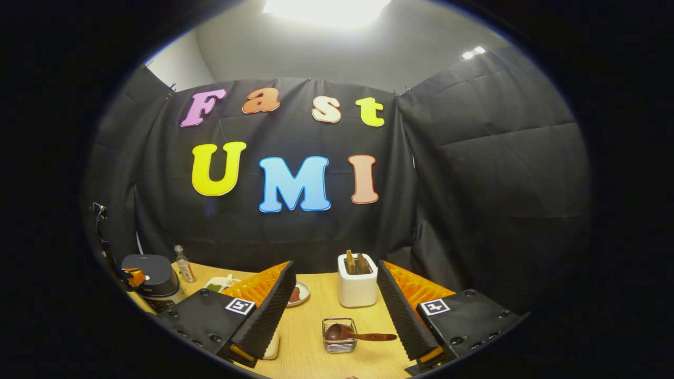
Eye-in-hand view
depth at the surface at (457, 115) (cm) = 63
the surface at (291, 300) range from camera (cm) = 47
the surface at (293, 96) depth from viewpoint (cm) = 91
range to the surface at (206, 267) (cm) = 62
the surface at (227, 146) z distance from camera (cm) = 75
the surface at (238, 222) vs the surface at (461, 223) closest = surface at (461, 223)
